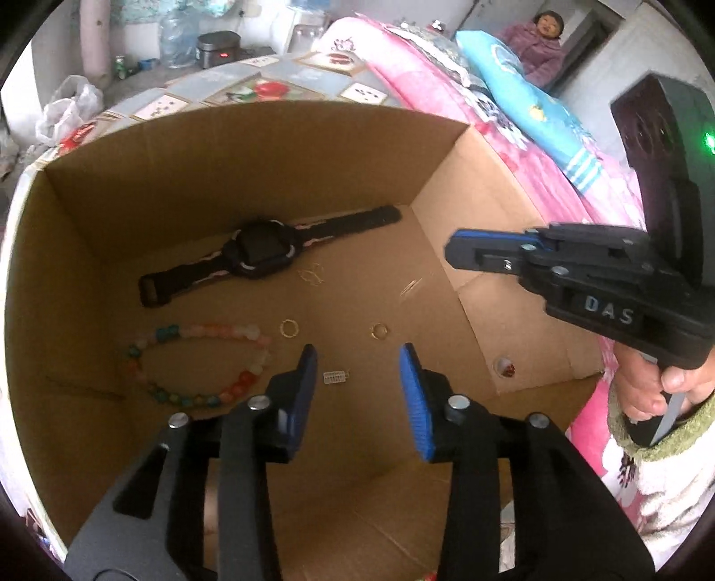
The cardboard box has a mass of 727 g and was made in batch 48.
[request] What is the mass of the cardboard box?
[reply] 727 g
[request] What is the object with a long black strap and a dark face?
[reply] It is a wristwatch.
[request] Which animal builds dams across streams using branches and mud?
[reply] Beavers build dams across streams using branches and mud.
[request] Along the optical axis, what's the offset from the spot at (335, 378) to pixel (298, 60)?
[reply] 7.1 inches
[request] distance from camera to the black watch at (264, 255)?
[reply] 7.3 inches
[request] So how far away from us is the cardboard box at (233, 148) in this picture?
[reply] 5.2 inches
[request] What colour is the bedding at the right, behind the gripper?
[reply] Mostly pink
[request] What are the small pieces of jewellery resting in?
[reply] They are resting in an open cardboard box.
